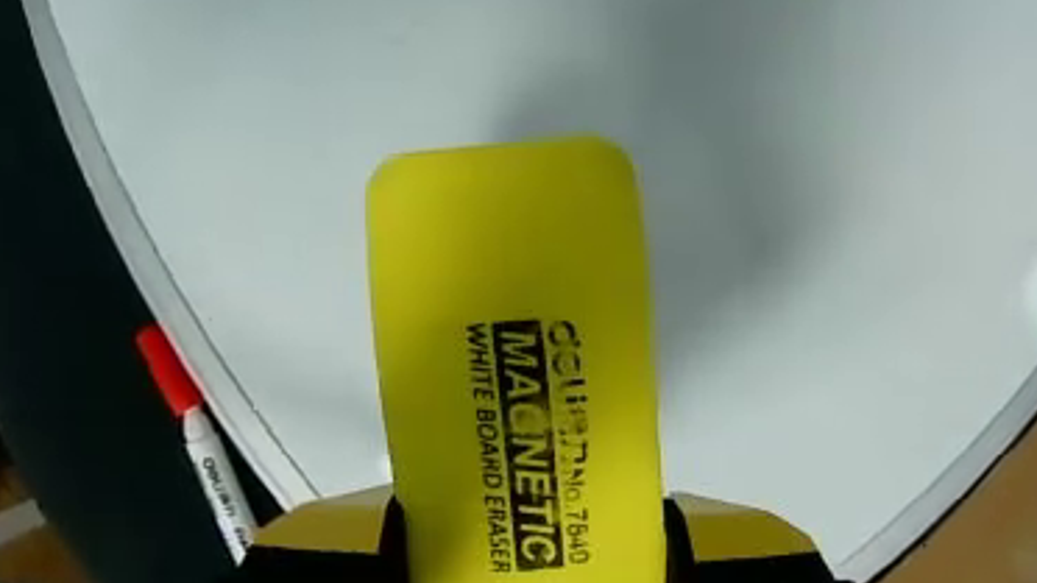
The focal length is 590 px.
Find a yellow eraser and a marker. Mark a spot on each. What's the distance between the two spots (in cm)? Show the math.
Yellow eraser: pixel (511, 280), depth: about 9.8 cm
Marker: pixel (202, 439), depth: about 19.5 cm
Offset in the image plane: about 14.5 cm
Depth offset = 19.5 - 9.8 = 9.7 cm
Distance = sqrt(offset in the image plane^2 + depth offset^2) = sqrt(14.5^2 + 9.7^2) = 17.4 cm
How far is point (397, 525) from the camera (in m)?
0.09
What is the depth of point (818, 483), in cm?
18.2
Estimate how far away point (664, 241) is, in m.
0.19
